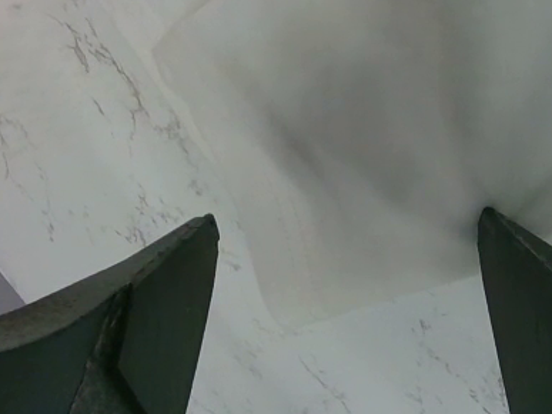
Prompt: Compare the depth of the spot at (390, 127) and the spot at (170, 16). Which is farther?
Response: The spot at (170, 16).

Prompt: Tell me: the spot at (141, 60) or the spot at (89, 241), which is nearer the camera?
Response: The spot at (141, 60).

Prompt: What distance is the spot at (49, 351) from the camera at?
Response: Roughly 7.4 cm.

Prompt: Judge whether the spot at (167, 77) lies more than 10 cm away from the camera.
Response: Yes.

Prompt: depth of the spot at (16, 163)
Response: Roughly 30.6 cm.

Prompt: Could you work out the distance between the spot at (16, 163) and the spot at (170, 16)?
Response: Roughly 16.0 cm.

